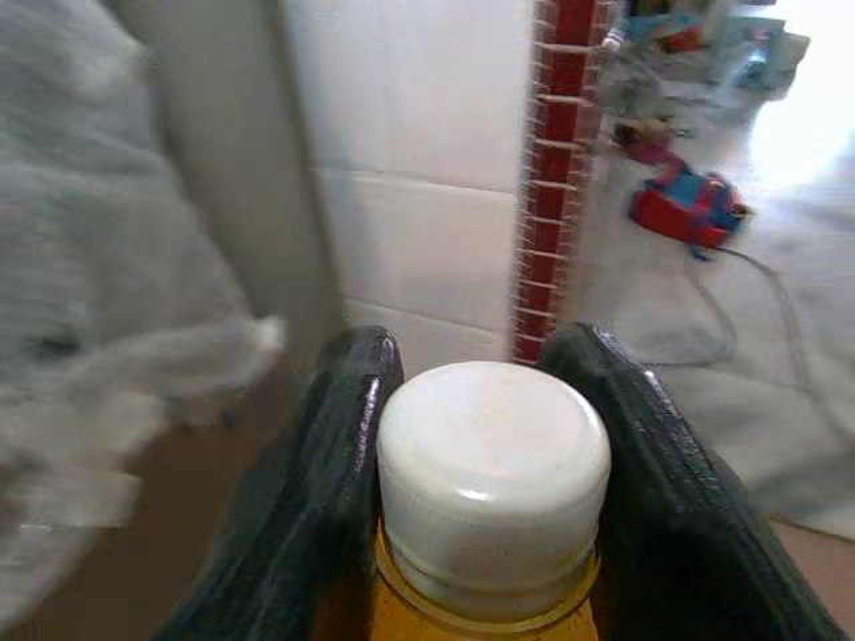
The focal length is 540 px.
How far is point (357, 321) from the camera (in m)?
0.874
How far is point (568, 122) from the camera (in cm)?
56.4
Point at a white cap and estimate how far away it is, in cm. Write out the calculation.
Position in the image: (493, 468)
Opposite edges: (381, 490), (605, 490)
Apparent size = 605 - 381 = 224 px
Actual size: about 2.6 cm
Distance from the camera = focal length * actual size / apparent size = 540 * 2.6 / 224 = 6.3 cm
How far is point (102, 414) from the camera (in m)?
0.312
